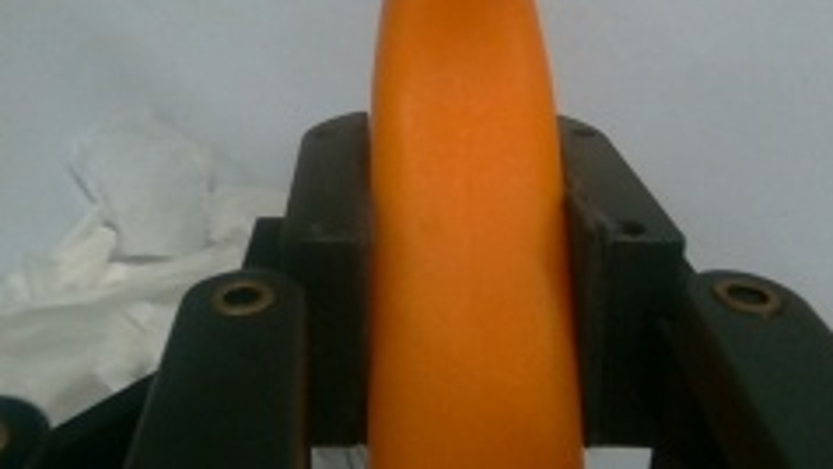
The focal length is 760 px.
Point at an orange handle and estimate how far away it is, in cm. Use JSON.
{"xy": [477, 425], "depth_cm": 7.3}
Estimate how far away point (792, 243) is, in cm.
18.4
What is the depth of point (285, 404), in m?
0.057
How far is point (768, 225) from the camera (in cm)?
18.7
